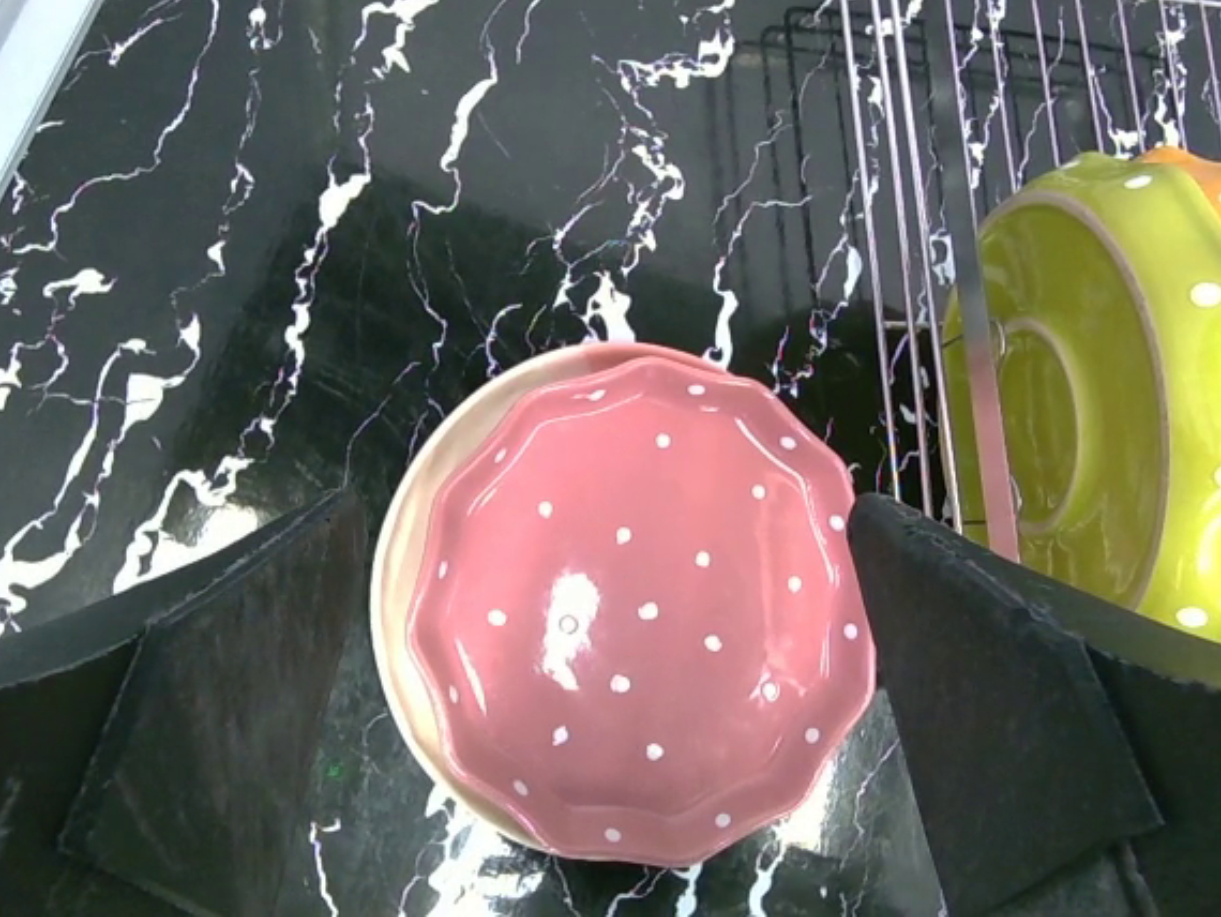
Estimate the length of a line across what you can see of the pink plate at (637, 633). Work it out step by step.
Physical size ~ 19.2 cm
Edge pixels: (604, 373), (670, 863)
Size in the image = sqrt((670 - 604)**2 + (863 - 373)**2) = 494 px
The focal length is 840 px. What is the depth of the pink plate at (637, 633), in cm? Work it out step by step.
Depth = focal length * physical size / size in the image = 840 * 19.2 / 494 = 32.6 cm
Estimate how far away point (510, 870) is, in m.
0.330
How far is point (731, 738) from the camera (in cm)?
34.3
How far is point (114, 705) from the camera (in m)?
0.075
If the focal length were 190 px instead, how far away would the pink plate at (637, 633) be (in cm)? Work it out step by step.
Depth = focal length * physical size / size in the image = 190 * 19.2 / 494 = 7.4 cm
